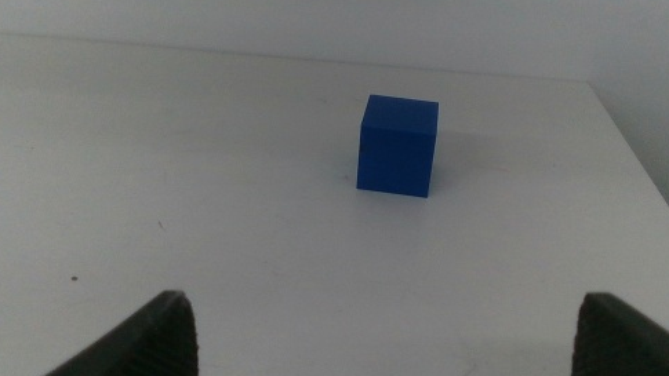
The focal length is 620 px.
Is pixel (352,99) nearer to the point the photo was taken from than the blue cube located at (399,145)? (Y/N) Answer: N.
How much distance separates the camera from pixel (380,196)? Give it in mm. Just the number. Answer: 437
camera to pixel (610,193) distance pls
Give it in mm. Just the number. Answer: 454
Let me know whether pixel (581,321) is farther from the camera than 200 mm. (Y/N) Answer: N.
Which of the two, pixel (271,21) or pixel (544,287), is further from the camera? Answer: pixel (271,21)
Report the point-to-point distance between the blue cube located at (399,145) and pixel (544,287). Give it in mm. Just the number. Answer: 130
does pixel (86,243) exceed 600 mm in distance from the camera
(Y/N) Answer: N.
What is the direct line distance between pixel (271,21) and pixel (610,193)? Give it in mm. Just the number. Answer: 366
